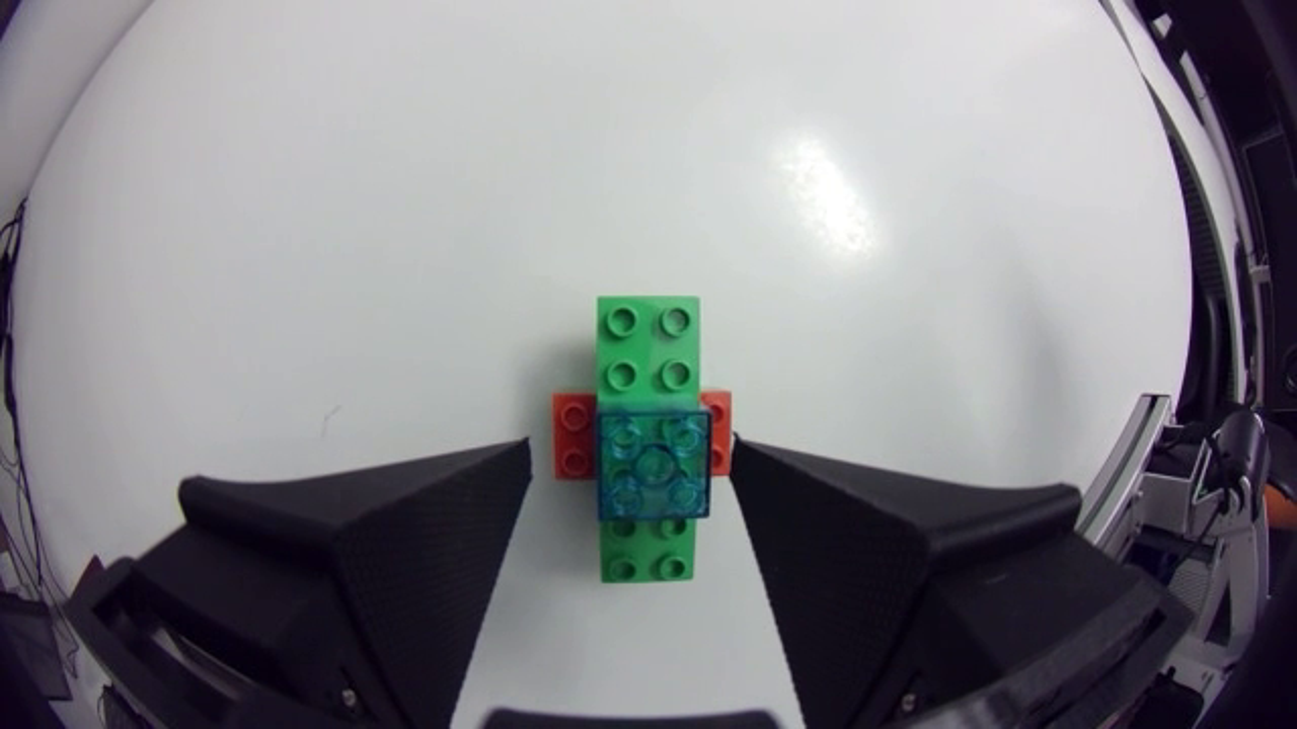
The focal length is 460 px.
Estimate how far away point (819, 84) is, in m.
0.200
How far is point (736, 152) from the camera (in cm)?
19.5
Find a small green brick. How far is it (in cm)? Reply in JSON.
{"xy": [645, 547], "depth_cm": 13.5}
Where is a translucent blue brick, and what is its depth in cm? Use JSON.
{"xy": [655, 444], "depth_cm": 11.1}
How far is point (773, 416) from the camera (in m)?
0.190
